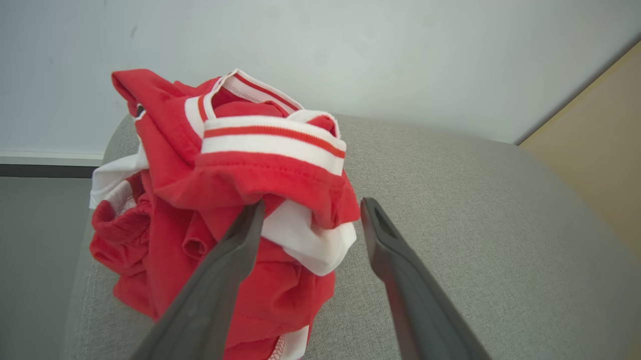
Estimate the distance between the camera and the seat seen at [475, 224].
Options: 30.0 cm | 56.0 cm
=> 30.0 cm
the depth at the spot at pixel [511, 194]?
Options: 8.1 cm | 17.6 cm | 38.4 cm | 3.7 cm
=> 38.4 cm
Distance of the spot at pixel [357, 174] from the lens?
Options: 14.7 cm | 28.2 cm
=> 28.2 cm
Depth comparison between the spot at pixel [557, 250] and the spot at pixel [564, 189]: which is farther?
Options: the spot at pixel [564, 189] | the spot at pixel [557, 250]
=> the spot at pixel [564, 189]
